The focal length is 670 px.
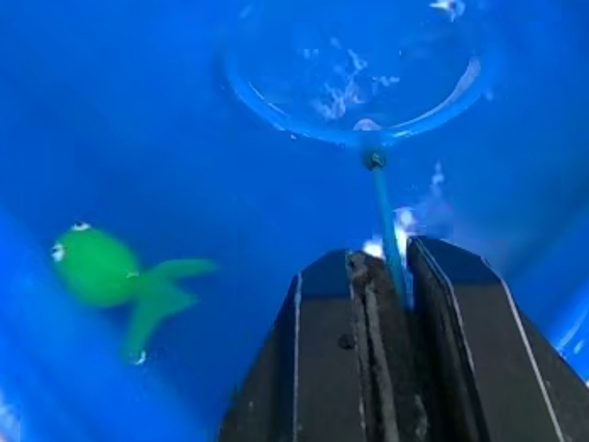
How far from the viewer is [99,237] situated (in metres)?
0.164

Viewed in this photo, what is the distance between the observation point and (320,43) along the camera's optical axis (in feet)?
0.610

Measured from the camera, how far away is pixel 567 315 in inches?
4.18

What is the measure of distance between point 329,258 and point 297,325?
2.0 centimetres

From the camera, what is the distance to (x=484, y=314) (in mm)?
69

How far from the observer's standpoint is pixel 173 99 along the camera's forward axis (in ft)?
0.596

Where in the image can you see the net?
(354, 73)

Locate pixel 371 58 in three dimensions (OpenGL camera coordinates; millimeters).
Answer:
(22, 46, -184)

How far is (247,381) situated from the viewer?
69 millimetres

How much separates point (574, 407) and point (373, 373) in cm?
1.9

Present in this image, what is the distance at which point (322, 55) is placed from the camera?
18.4 centimetres

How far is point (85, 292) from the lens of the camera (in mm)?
156

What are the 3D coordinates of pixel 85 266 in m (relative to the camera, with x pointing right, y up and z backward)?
(-0.048, -0.011, -0.158)
